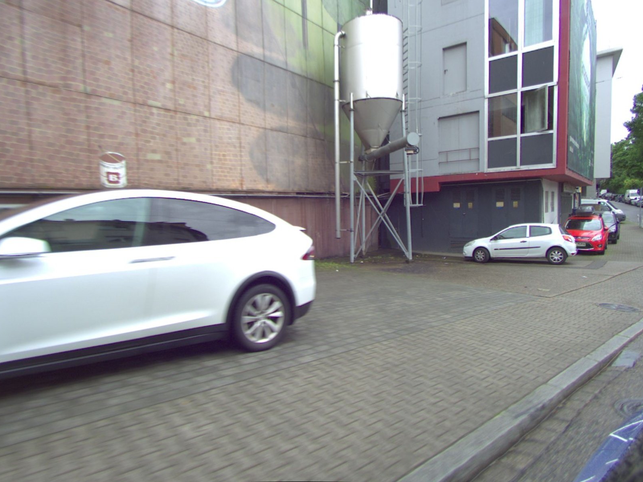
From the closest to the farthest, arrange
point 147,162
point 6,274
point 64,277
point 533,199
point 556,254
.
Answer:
point 6,274, point 64,277, point 147,162, point 556,254, point 533,199

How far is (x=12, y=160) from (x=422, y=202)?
14.0 meters

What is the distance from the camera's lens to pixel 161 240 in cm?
364

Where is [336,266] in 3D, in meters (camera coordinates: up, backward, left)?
(-0.86, -13.89, -0.51)

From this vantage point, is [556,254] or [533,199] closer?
[556,254]

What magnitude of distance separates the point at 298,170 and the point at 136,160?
6.87 m

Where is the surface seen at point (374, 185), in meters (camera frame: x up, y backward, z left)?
(2.82, -21.25, -2.78)

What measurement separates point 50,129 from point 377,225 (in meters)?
12.4

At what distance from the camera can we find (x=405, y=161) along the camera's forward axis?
1959cm

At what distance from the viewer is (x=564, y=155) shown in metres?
15.9

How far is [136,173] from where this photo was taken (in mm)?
10617

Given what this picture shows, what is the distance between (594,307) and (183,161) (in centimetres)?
1060

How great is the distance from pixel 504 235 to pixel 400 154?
21.2ft

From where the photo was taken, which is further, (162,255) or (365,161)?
(365,161)

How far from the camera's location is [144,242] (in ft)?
11.7

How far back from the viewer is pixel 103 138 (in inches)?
389

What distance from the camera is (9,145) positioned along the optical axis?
8267mm

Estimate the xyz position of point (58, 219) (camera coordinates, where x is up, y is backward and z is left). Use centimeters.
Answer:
(17, -314, 214)

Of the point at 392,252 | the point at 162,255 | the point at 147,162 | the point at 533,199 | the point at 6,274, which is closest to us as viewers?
the point at 6,274

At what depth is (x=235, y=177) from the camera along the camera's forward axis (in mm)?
13440

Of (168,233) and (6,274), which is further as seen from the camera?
(168,233)

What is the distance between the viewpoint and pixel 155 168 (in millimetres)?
11060

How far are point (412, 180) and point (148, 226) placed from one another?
17284mm
